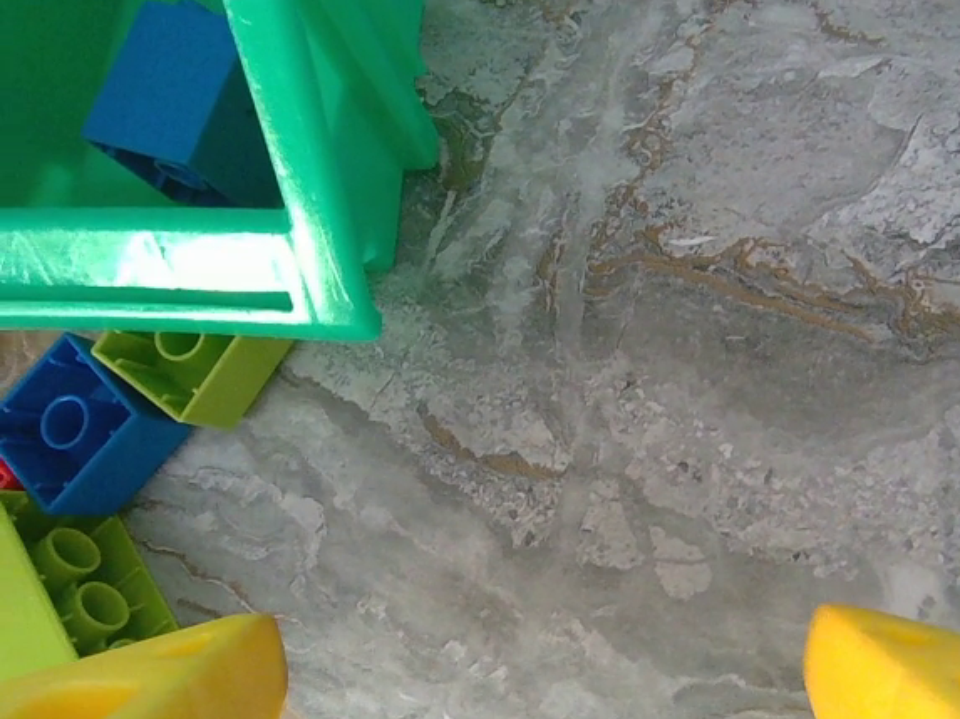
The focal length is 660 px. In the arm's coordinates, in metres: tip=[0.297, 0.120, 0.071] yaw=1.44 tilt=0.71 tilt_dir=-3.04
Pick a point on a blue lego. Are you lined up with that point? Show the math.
Blue lego: at (84, 439)
Spot straight below the gripper: (593, 611)
Gap right in the picture ≈ -0.116 m
Gap up in the picture ≈ 0.041 m
Picture right, in the arm's axes = (cos(yaw), sin(yaw)) = (cos(1.44), sin(1.44)) = (0.130, 0.991)
Picture up, in the arm's axes = (-sin(yaw), cos(yaw)) = (-0.991, 0.130)
Move = gap right × picture right + gap up × picture up = -0.116 × (0.130, 0.991) + 0.041 × (-0.991, 0.130) = (-0.056, -0.110) m
Target = tip + move = (0.297, 0.120) + (-0.056, -0.110) = (0.241, 0.010) m
Distance to move = √((-0.056)² + (-0.110)²) = 0.123 m
Lined up (within 0.02 m)? 0.123 ≥ 0.02, so no
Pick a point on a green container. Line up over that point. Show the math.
Green container: at (103, 255)
Spot straight below the gripper: (593, 611)
Gap right in the picture ≈ -0.097 m
Gap up in the picture ≈ 0.076 m
Picture right, in the arm's axes = (cos(yaw), sin(yaw)) = (cos(1.44), sin(1.44)) = (0.130, 0.991)
Picture up, in the arm's axes = (-sin(yaw), cos(yaw)) = (-0.991, 0.130)
Move = gap right × picture right + gap up × picture up = -0.097 × (0.130, 0.991) + 0.076 × (-0.991, 0.130) = (-0.088, -0.086) m
Target = tip + move = (0.297, 0.120) + (-0.088, -0.086) = (0.209, 0.034) m
Distance to move = √((-0.088)² + (-0.086)²) = 0.123 m
Lined up before the move (within 0.02 m)? 0.123 ≥ 0.02, so no
